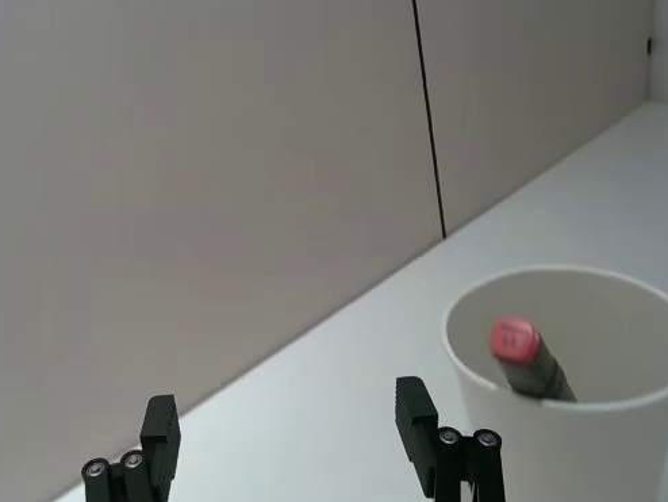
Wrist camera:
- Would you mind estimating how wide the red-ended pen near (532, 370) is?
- approximately 0.014 m
